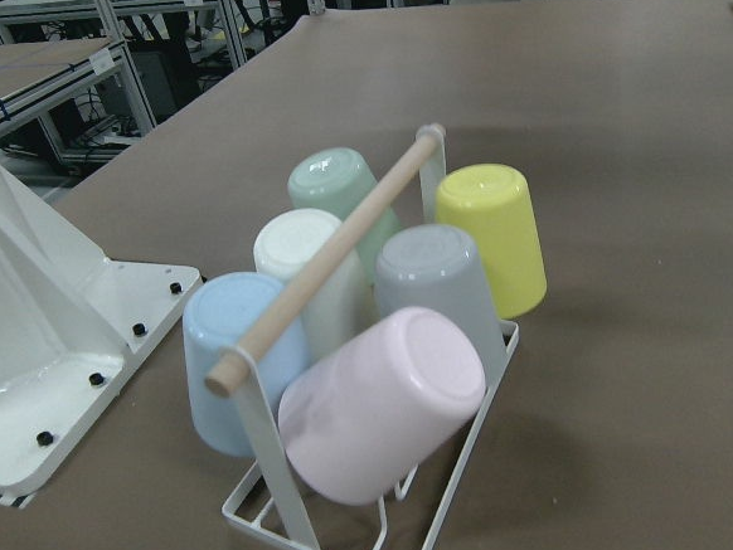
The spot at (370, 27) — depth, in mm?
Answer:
About 1297mm.
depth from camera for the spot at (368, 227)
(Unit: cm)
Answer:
32.5cm or so.
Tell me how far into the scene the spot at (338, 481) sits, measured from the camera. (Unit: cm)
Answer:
Somewhere near 26.7cm.
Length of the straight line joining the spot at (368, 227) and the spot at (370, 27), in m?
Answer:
About 1.103m, straight-line.
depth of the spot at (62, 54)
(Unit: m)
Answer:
Roughly 1.632m from the viewpoint.
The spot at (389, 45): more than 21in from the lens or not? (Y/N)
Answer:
Y
